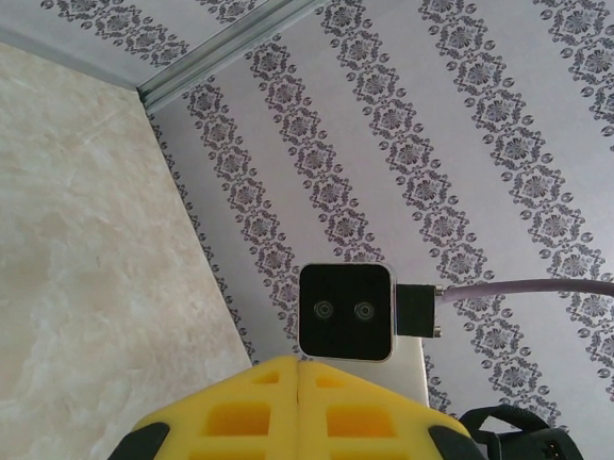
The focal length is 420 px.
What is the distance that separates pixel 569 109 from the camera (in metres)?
0.575

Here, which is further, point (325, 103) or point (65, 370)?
point (325, 103)

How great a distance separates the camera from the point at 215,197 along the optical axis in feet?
2.368

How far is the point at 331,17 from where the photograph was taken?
2.143 feet

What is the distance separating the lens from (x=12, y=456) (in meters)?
0.288

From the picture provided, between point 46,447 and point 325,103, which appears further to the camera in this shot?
point 325,103

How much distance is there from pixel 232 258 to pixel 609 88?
1.974 ft

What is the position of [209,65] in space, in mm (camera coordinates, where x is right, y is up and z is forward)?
(-165, 277, 698)

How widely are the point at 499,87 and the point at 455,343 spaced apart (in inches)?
14.82

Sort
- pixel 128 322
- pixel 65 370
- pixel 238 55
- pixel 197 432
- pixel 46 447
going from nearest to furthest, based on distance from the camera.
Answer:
pixel 197 432 → pixel 46 447 → pixel 65 370 → pixel 128 322 → pixel 238 55

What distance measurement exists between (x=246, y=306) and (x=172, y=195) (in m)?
0.224

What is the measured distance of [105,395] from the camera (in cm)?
37.7

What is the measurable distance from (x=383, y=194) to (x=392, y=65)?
19.5 cm

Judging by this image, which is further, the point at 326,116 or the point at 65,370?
the point at 326,116

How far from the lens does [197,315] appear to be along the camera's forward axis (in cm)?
56.1

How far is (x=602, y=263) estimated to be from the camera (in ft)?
1.888

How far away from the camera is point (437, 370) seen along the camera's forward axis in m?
0.640

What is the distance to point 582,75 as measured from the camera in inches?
22.40

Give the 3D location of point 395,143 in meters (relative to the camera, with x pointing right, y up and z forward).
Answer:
(0.134, 0.132, 0.639)

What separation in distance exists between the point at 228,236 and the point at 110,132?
255mm

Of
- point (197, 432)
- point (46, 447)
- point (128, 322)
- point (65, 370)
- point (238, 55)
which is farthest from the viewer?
point (238, 55)

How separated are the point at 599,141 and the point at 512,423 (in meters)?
0.500

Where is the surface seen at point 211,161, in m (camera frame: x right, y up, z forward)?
(-0.166, 0.119, 0.721)
